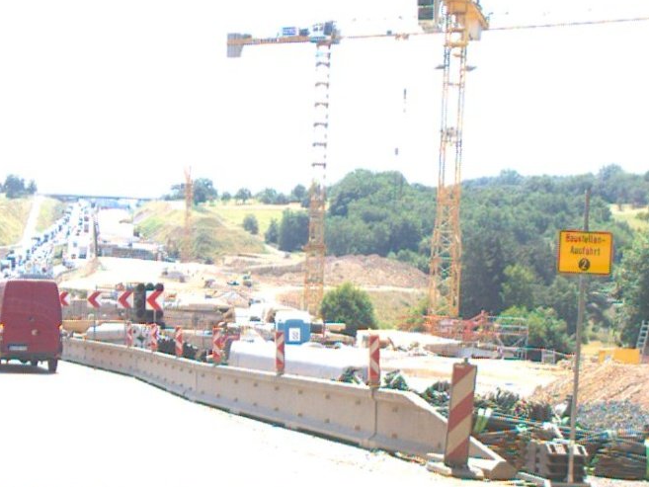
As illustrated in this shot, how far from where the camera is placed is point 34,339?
4592 cm

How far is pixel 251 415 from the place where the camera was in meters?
28.6

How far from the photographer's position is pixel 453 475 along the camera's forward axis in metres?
17.8

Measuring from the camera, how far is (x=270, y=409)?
27.4 metres

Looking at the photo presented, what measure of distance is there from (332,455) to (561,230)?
4475 millimetres

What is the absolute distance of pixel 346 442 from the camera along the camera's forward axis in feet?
75.1

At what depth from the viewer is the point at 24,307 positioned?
1807 inches

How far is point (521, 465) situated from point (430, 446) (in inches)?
53.0

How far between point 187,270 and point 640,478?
2621cm

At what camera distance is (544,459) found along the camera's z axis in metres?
17.6

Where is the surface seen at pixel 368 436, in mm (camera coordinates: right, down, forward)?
(610, 2525, 22014)

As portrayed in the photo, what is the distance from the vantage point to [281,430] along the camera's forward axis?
25.1 m

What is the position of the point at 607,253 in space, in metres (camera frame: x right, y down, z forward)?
(2.98, 0.11, 17.43)

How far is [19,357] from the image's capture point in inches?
1803

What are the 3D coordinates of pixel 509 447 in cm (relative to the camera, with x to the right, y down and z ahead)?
(218, 232, 1925)
